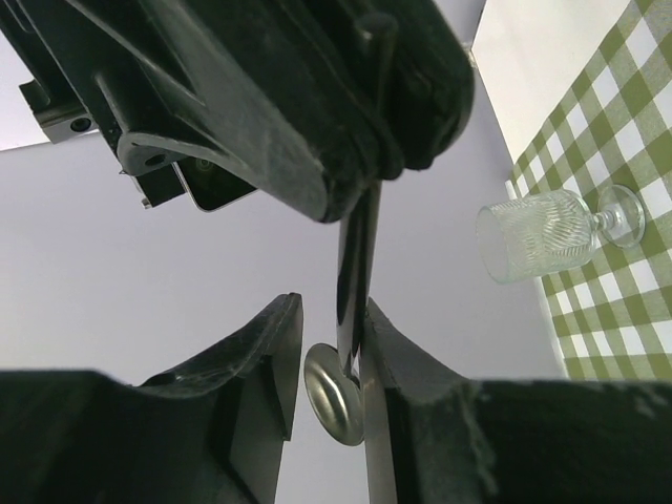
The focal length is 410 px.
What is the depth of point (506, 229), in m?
0.319
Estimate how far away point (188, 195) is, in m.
0.590
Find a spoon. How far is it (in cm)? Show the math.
Location: (334, 395)
Endpoints: (310, 348), (358, 444)
Span in pixels = √((358 − 310)² + (444 − 348)²) = 107 px
Actual span ≈ 4.8 cm
Depth = focal length × actual span ÷ span in pixels = 410 × 4.8 ÷ 107 = 18.4 cm
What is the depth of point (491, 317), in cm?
51.9
